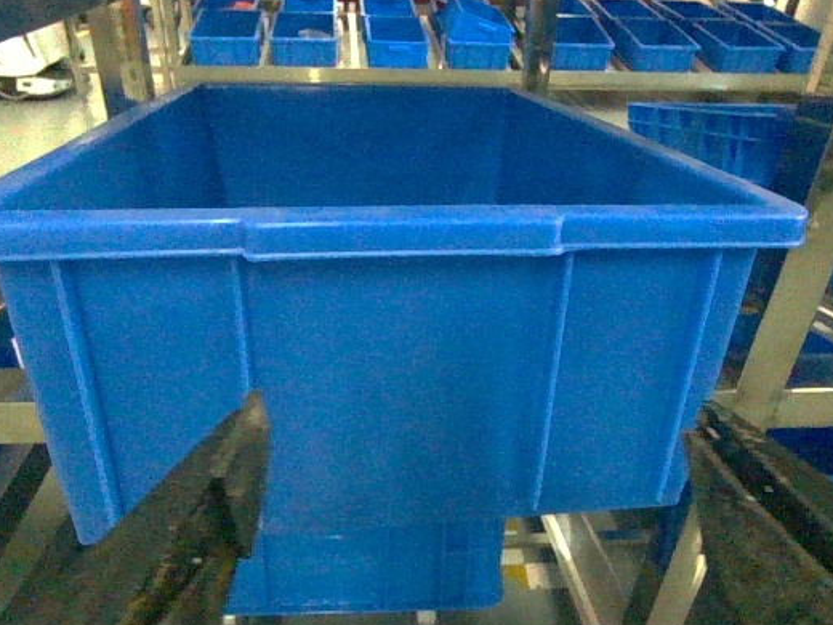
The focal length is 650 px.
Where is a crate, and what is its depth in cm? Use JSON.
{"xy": [372, 354], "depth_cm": 27.7}
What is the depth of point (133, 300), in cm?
25.4
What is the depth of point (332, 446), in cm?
29.7
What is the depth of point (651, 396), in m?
0.305
